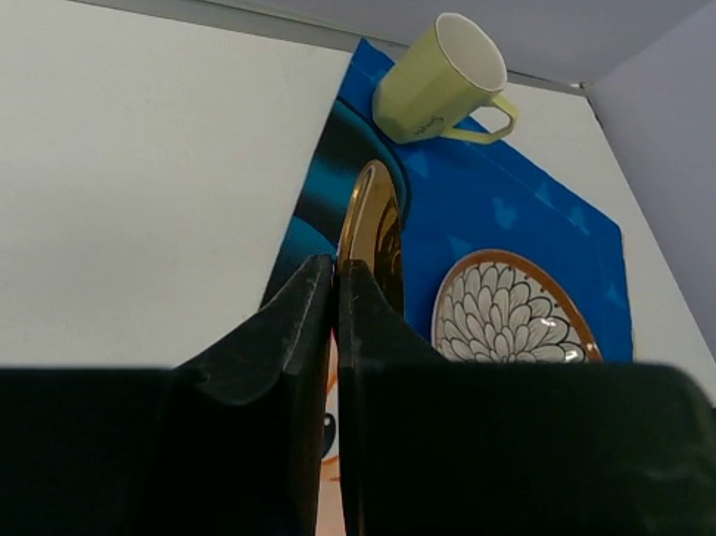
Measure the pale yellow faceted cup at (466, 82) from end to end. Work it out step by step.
Real size ≈ 11.0 cm
Endpoints: (415, 140), (497, 48)
Apparent size = √((497 - 415)² + (140 - 48)²) = 123 px
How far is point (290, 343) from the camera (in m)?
0.089
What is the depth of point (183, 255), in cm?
37.4
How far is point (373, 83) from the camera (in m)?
0.564
